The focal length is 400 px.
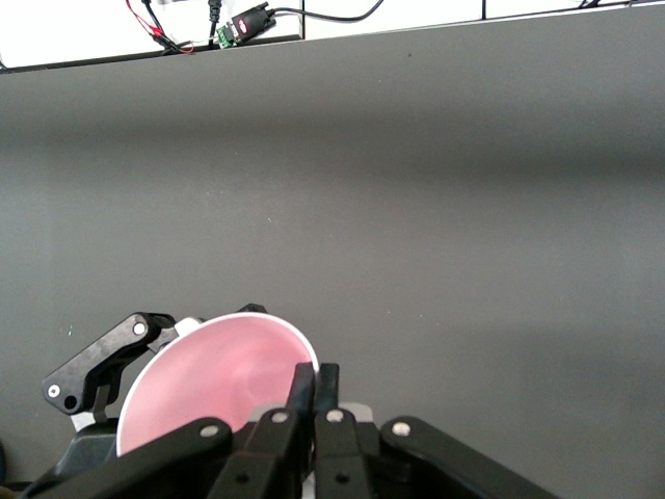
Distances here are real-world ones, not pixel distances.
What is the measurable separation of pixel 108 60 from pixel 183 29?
0.453 feet

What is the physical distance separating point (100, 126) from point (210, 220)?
0.797ft

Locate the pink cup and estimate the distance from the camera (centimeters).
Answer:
(218,379), 20.4 centimeters

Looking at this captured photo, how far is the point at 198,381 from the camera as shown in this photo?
19.1 cm

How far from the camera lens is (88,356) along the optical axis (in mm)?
183

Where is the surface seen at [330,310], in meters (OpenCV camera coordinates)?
(-0.006, 0.082, 0.558)

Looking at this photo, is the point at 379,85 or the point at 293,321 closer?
the point at 379,85

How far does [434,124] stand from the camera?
517 mm

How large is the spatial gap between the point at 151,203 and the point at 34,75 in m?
0.301

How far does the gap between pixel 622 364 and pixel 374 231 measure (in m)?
0.342

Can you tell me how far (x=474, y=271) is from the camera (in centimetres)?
51.3

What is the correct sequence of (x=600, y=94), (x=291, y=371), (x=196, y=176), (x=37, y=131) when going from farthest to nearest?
1. (x=37, y=131)
2. (x=196, y=176)
3. (x=600, y=94)
4. (x=291, y=371)

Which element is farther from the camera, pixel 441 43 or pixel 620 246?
pixel 441 43

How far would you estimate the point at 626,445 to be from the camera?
484mm

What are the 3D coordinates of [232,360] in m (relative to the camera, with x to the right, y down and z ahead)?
(-0.053, 0.056, 0.207)

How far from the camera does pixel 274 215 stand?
57.0 cm

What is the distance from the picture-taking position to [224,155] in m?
0.583

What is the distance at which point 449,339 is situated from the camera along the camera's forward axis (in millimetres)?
524
